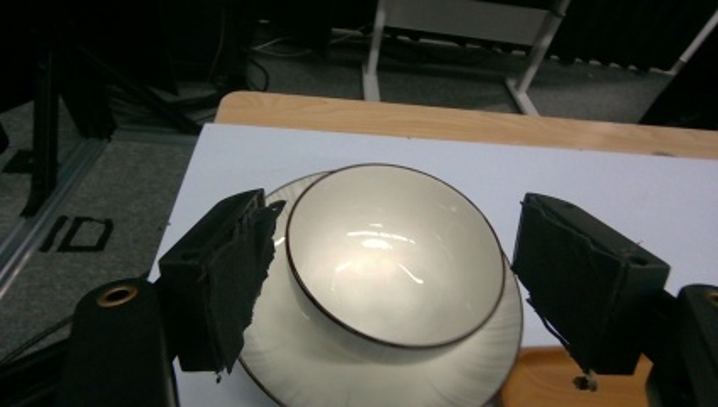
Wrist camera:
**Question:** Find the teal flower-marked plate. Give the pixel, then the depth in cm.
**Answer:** I can't spot any teal flower-marked plate.

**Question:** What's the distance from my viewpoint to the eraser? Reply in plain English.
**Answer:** No eraser in view, so I can't say.

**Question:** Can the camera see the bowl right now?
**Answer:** yes

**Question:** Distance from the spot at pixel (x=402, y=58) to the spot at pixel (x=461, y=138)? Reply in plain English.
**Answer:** Roughly 163.6 centimetres in a straight line.

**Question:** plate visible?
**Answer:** yes

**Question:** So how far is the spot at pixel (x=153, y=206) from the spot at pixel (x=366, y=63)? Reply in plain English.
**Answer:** Around 108.7 centimetres, point to point.

